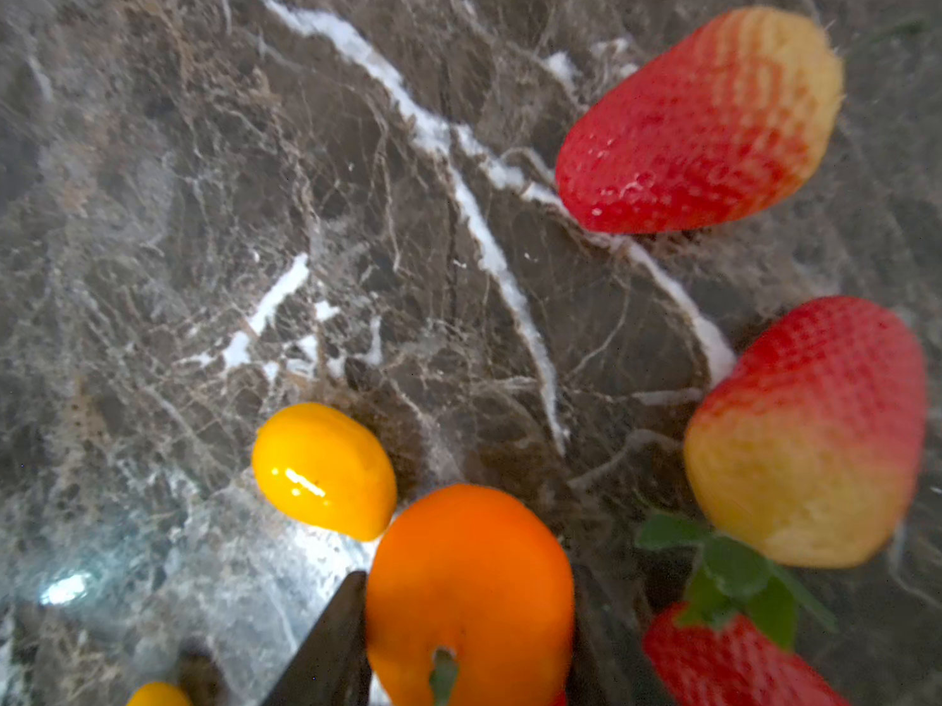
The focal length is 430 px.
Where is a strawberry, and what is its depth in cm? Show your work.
Location: (703, 140)
Endpoints: (654, 59), (756, 211)
Size in the image = sqrt((756 - 654)**2 + (211 - 59)**2) = 183 px
True size ~ 3.9 cm
Distance = focal length * true size / size in the image = 430 * 3.9 / 183 = 9.2 cm
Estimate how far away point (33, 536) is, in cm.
13.2
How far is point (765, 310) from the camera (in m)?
0.112
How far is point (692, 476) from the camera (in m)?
0.097
